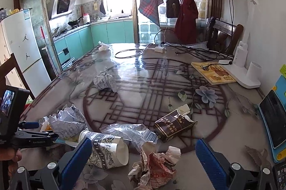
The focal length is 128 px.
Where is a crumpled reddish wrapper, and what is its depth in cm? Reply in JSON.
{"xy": [156, 169], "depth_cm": 16.9}
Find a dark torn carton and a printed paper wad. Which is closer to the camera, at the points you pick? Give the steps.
Dark torn carton: pixel (172, 126), depth ≈ 23.5 cm
Printed paper wad: pixel (105, 81), depth ≈ 34.5 cm
Depths: 23.5 < 34.5
Closer to the camera: dark torn carton
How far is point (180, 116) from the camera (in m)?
0.246
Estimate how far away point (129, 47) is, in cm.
66.4
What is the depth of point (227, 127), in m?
0.253
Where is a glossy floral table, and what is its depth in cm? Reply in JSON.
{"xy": [143, 80], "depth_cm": 40.5}
